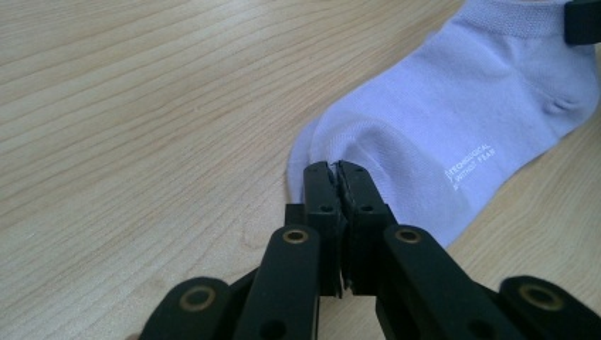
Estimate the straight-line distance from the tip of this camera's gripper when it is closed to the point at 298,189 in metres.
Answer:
0.03

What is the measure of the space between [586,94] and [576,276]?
0.10 meters

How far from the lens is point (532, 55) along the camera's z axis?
160mm

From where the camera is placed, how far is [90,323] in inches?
4.14

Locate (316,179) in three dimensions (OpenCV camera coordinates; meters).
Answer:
(0.005, 0.003, 0.090)

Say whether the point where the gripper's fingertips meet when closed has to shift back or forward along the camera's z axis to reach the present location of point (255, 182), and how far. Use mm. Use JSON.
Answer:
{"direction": "forward", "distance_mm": 24}

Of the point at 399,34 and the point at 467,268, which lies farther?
the point at 399,34

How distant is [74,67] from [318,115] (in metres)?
0.12

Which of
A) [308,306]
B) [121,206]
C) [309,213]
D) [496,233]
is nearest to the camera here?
[308,306]

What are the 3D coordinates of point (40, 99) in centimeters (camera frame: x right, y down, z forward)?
(-11.6, -3.1, 13.6)

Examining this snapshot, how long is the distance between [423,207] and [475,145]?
62 mm

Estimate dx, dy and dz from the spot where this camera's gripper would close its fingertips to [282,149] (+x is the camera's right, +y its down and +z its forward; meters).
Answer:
(-0.018, -0.017, 0.033)

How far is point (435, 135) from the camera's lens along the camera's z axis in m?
0.15

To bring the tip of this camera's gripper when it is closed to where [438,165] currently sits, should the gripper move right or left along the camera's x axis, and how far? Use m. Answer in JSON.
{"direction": "right", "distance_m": 0.053}

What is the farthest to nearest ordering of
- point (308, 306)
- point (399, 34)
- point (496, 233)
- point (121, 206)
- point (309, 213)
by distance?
1. point (399, 34)
2. point (496, 233)
3. point (121, 206)
4. point (309, 213)
5. point (308, 306)

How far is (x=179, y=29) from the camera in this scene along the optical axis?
0.17 metres

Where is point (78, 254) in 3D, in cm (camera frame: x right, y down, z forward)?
(-8.3, 3.1, 11.3)

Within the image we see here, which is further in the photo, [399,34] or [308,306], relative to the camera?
[399,34]

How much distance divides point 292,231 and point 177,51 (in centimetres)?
13.1

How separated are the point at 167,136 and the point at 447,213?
0.13 metres

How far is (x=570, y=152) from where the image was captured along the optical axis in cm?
17.7

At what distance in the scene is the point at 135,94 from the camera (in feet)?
0.48

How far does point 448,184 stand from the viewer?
135 millimetres

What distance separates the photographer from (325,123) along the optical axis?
0.458ft

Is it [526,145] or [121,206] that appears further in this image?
[526,145]

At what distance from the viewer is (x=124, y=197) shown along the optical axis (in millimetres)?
125
